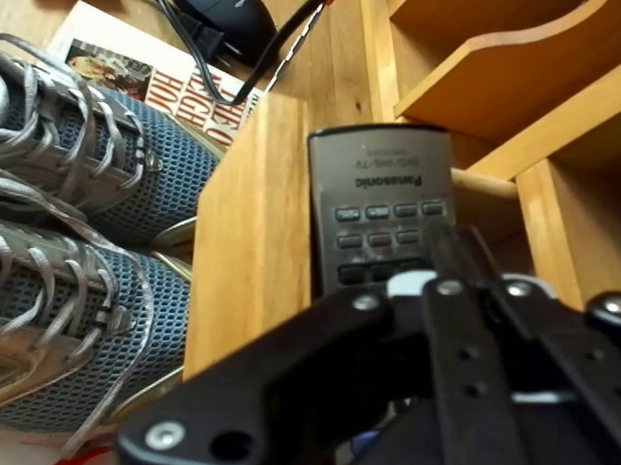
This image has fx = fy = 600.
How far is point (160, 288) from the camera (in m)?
0.318
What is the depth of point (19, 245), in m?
0.265
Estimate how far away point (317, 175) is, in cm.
17.4
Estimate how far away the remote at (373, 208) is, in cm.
17.1
